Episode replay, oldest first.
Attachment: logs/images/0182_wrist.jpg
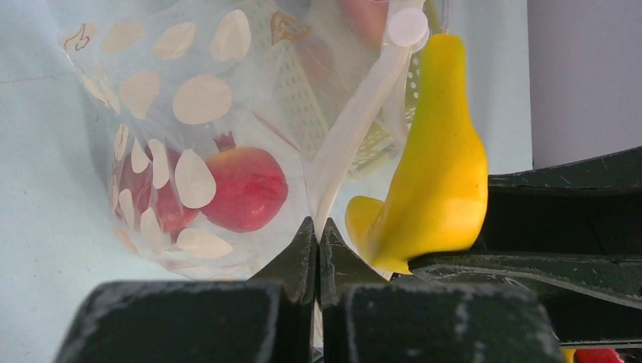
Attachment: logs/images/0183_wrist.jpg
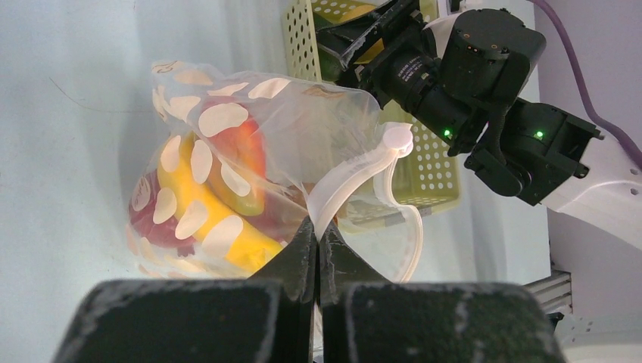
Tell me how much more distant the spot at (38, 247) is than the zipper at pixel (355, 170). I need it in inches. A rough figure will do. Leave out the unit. 6
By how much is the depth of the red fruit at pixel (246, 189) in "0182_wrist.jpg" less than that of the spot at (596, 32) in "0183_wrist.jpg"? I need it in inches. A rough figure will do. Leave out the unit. 15
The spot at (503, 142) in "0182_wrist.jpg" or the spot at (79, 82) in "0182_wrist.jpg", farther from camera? spot at (503, 142) in "0182_wrist.jpg"
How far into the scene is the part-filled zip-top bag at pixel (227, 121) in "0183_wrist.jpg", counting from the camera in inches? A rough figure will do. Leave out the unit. 8
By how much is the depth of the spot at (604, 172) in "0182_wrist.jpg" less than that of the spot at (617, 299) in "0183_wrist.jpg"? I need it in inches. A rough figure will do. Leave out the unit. 22
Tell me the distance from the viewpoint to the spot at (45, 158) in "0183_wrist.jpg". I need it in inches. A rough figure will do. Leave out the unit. 11
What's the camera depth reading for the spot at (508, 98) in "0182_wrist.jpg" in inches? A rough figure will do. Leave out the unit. 25
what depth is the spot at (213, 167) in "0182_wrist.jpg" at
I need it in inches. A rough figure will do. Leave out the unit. 12
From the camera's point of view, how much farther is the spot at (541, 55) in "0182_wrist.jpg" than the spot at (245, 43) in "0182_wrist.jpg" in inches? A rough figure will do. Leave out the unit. 14
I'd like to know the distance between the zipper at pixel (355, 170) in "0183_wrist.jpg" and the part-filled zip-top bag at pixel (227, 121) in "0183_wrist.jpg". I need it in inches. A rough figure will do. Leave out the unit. 4
